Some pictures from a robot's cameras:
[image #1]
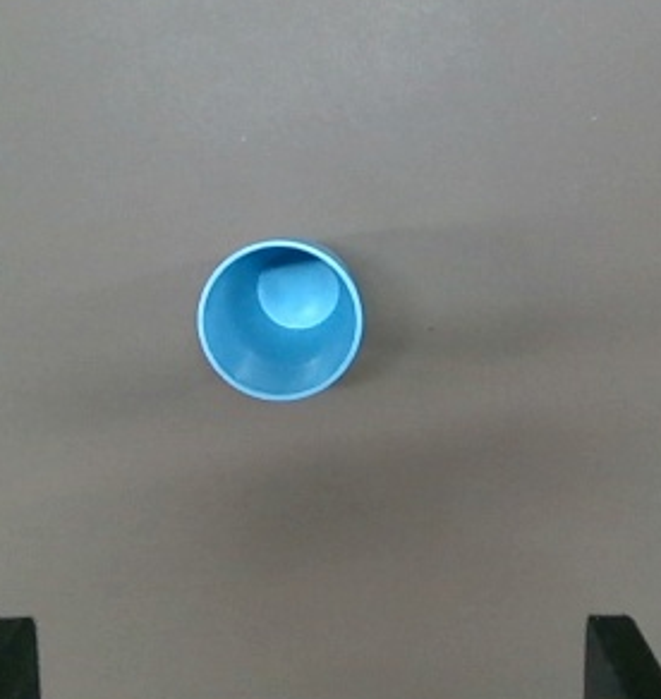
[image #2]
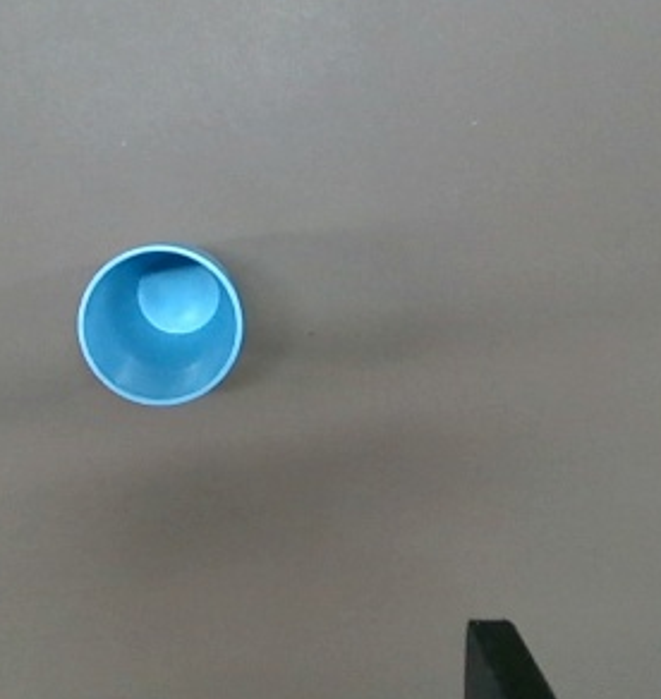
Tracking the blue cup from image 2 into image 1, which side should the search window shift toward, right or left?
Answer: Right
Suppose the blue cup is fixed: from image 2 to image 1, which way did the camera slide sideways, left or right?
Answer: Left
